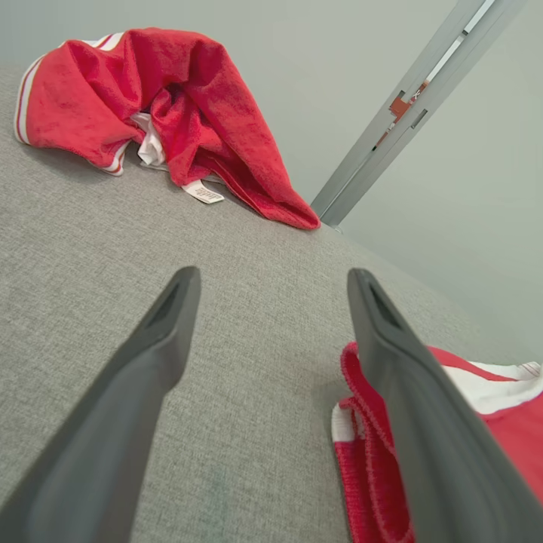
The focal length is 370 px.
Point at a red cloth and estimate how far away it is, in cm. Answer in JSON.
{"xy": [157, 70], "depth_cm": 27.1}
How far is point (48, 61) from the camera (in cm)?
23.5
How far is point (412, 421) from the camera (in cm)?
6.8
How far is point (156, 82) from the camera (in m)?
0.277
